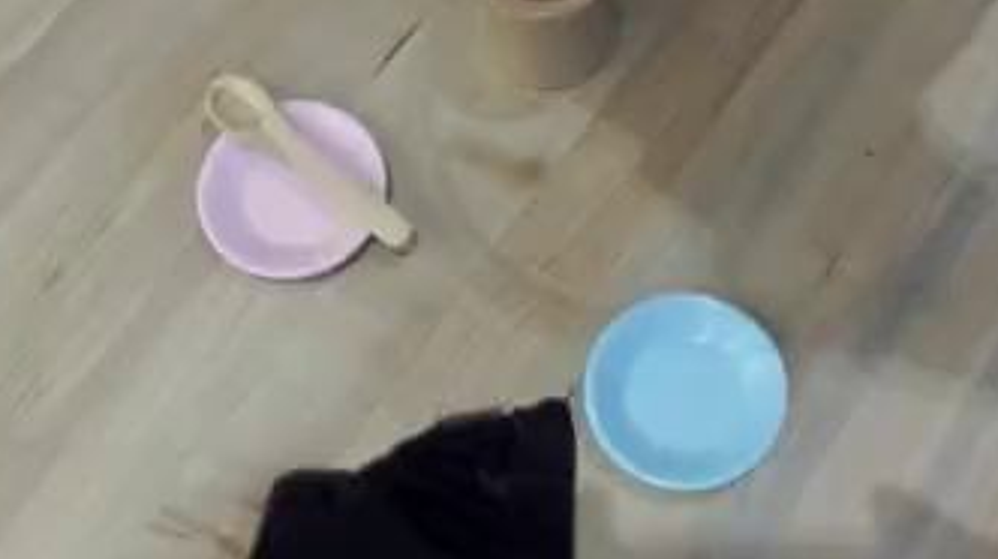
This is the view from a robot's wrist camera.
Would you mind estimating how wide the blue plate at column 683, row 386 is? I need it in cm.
7.9
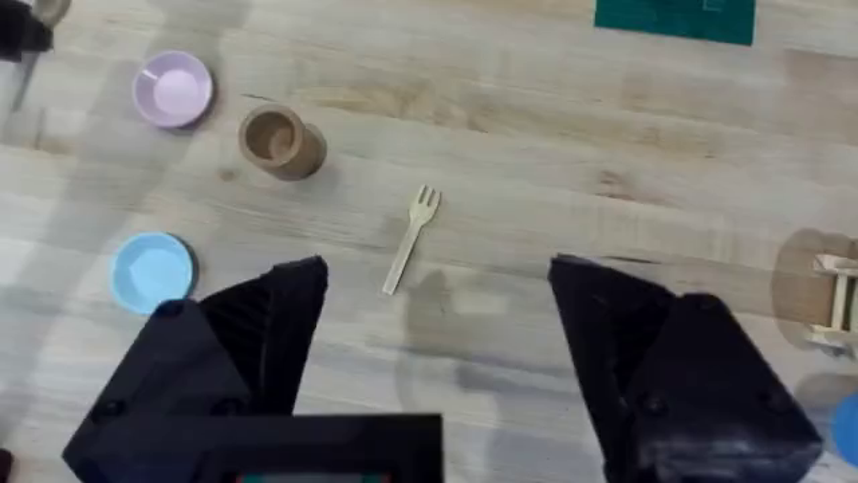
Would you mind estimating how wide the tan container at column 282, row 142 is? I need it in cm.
5.5
